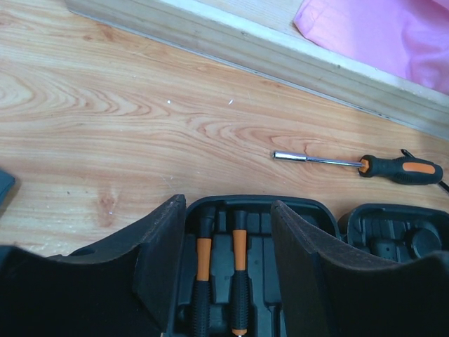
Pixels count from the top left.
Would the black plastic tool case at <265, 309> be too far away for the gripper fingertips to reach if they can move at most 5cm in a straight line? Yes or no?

yes

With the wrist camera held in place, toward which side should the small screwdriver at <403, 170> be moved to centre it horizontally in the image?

left

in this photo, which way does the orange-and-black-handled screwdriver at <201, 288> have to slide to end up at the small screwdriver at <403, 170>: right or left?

right

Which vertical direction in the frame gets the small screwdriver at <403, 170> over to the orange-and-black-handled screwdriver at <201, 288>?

down

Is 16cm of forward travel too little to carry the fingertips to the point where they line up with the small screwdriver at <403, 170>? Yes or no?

no

